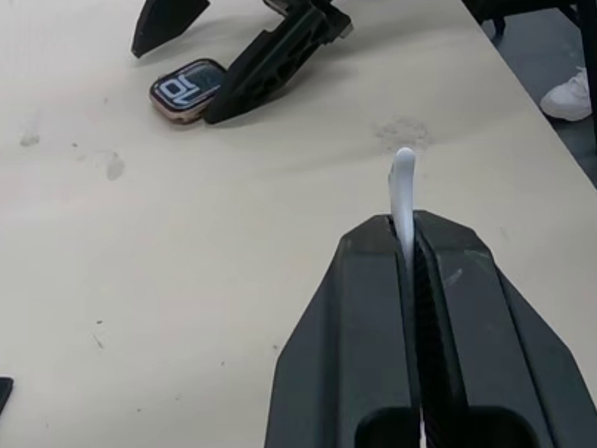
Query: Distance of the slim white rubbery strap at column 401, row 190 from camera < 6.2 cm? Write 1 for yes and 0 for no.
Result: 0
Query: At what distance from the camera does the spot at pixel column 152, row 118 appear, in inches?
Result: The camera is 12.1 in from the spot at pixel column 152, row 118.
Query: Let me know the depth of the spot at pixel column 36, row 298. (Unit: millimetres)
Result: Somewhere near 239 mm.
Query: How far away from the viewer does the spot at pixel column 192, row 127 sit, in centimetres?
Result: 29.9 cm from the camera.
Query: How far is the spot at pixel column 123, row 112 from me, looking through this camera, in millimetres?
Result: Roughly 313 mm.
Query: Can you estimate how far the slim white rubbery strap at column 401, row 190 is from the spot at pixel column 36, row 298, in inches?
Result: About 7.4 in, straight-line.
